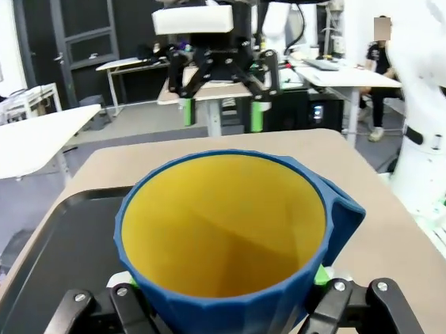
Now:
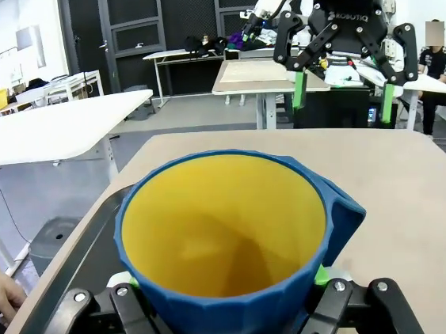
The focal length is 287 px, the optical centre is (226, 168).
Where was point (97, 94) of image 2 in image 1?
[54, 108]
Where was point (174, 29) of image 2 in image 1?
[126, 38]
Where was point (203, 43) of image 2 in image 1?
[155, 50]
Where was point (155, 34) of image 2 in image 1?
[108, 44]
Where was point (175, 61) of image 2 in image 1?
[128, 70]
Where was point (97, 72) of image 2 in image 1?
[53, 85]
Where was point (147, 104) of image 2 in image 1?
[103, 114]
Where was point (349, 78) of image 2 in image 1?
[288, 80]
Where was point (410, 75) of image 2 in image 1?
[272, 92]
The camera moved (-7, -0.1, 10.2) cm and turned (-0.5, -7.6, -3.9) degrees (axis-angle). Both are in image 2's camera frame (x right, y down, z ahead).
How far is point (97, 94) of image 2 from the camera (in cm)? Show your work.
Match in image 1: (54, 108)
Lens distortion: too large to triangulate
Depth ≈ 388.6 cm
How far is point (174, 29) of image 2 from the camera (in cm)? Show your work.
Match in image 1: (126, 38)
Lens distortion: too large to triangulate
Depth ≈ 406.1 cm
